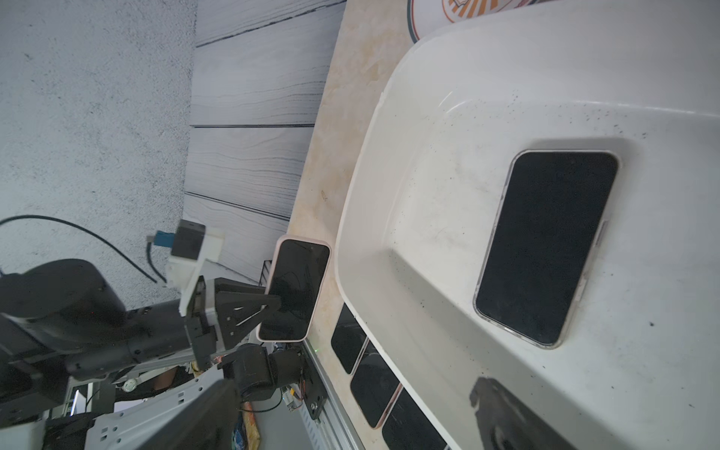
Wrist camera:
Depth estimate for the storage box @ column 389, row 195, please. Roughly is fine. roughly 322 mm
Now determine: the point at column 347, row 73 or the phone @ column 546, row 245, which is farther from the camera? the point at column 347, row 73
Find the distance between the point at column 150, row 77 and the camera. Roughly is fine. roughly 439 mm
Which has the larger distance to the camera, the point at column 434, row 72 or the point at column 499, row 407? the point at column 434, row 72
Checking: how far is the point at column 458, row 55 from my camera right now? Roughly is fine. roughly 232 mm
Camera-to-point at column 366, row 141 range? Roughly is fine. roughly 285 mm
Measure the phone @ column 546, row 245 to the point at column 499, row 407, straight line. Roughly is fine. roughly 187 mm
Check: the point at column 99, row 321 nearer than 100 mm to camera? no
